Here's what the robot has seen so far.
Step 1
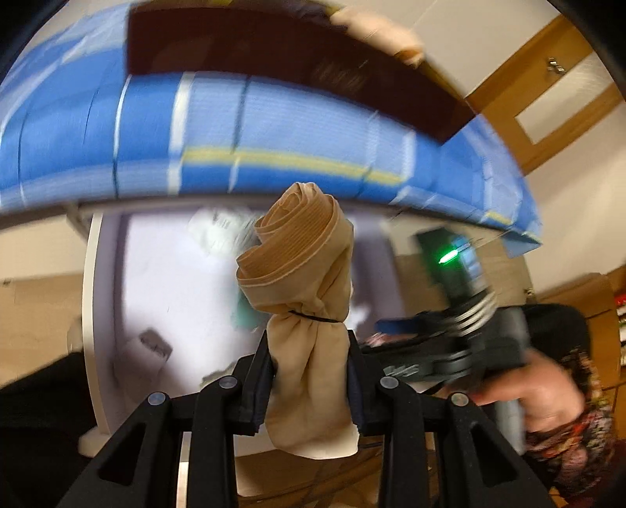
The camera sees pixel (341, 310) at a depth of one hundred six millimetres.
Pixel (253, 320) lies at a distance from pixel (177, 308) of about one hundred fifteen millimetres.
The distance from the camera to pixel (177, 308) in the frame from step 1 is three hundred ten millimetres.
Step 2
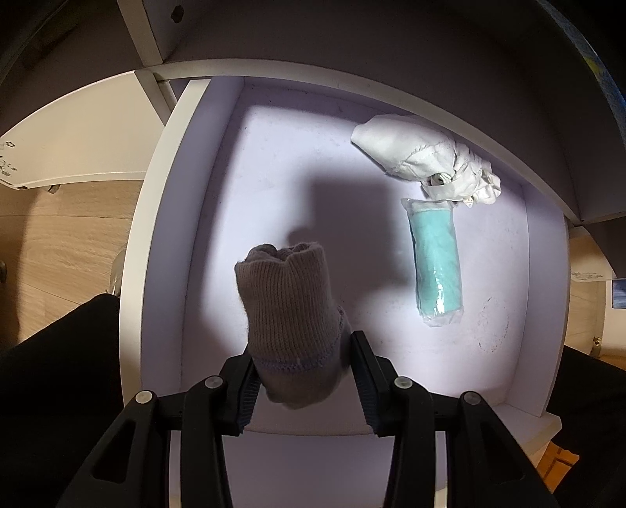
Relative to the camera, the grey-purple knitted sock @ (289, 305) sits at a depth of eighty millimetres.
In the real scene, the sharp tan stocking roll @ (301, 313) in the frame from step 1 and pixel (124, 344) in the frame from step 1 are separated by two hundred eighty-six millimetres, point to point.
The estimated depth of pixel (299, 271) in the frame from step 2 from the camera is eighty millimetres.
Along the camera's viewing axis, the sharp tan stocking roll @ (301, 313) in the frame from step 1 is one hundred millimetres out.
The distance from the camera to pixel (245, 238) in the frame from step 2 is two hundred twenty-four millimetres.
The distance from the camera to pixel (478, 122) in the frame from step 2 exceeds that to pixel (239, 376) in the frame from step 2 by seventy-five millimetres.
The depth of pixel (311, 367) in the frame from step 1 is ninety-five millimetres.
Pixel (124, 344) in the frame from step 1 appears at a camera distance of two hundred thirty-five millimetres.
